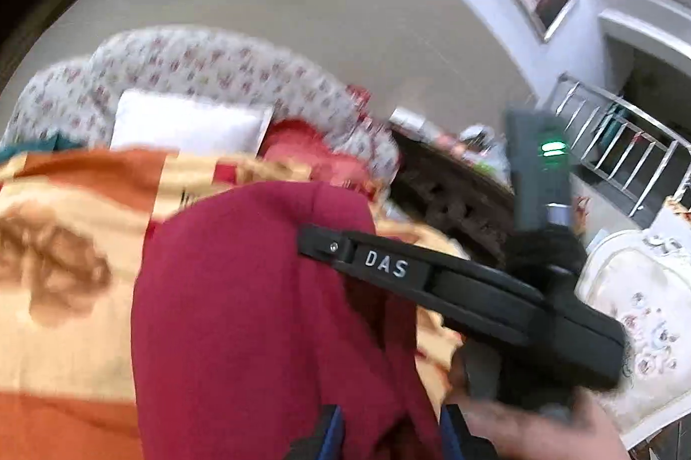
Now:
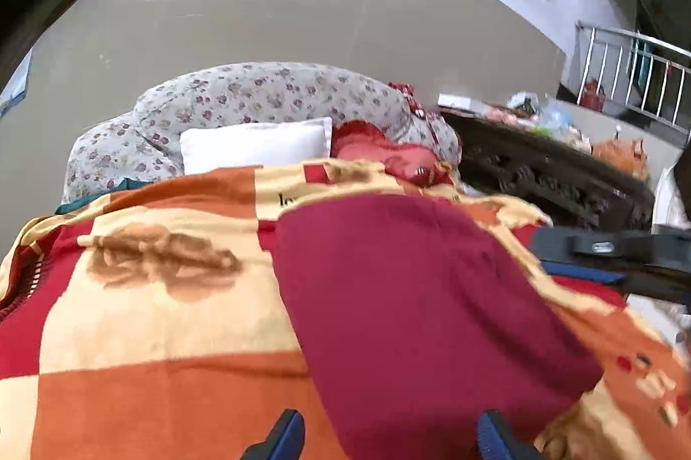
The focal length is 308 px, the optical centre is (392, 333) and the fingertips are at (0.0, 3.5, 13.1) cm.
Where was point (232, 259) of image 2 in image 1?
[105, 269]
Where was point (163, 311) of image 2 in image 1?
[20, 332]
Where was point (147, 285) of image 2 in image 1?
[17, 292]
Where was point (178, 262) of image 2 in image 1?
[52, 265]
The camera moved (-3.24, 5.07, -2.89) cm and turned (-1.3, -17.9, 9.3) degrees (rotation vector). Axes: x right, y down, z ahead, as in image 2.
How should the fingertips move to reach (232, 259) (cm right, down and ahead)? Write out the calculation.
Match in image 1: (105, 269)
Lens distortion: too large to triangulate
Estimated depth ~ 27.3 cm
Right of the camera ~ -16.0 cm
Down from the camera ~ -7.4 cm
Offset = (right, down, depth) - fingertips = (-16.0, -7.4, 27.3) - (0.0, 3.5, 13.1) = (-16.0, -10.9, 14.2) cm
Between the fingers? no
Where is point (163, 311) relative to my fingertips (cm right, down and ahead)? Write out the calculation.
Match in image 1: (20, 332)
Lens distortion: too large to triangulate
Estimated depth ~ 18.5 cm
Right of the camera ~ -17.3 cm
Down from the camera ~ -1.6 cm
Offset = (right, down, depth) - fingertips = (-17.3, -1.6, 18.5) - (0.0, 3.5, 13.1) = (-17.3, -5.1, 5.4) cm
Between the fingers? no
